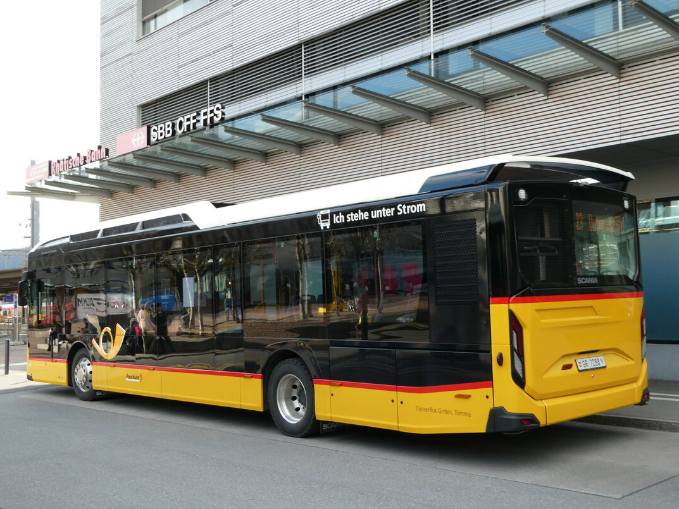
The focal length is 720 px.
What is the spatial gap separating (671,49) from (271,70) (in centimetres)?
1118

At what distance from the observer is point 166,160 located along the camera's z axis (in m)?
19.0

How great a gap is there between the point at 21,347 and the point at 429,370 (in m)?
29.3

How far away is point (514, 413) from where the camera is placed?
6.58 metres

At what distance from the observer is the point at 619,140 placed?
1137 centimetres

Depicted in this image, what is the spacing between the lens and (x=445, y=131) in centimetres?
1426

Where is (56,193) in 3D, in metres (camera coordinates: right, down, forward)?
(-9.33, -2.02, 23.76)

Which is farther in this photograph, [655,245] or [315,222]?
[655,245]

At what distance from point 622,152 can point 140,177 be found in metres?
14.3

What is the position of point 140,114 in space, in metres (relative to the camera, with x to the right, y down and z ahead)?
(-6.62, -4.67, 23.93)

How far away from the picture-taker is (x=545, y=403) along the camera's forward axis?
6744 millimetres

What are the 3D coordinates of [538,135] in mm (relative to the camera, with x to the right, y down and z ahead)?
(3505, -2091, 12628)

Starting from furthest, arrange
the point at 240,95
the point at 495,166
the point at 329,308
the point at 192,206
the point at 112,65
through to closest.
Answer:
the point at 112,65
the point at 240,95
the point at 192,206
the point at 329,308
the point at 495,166

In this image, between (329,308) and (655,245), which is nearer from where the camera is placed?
(329,308)

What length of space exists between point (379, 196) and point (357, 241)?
0.55 metres

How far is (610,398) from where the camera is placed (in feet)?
24.0

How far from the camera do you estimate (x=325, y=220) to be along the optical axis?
27.8 ft

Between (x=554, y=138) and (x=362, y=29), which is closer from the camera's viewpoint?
(x=554, y=138)

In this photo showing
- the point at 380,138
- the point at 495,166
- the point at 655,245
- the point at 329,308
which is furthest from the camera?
the point at 380,138

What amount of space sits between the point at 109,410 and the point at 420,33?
32.9ft

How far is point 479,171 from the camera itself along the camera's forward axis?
696cm

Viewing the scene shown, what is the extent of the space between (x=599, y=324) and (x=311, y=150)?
35.9 feet

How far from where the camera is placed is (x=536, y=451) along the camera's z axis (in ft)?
24.8
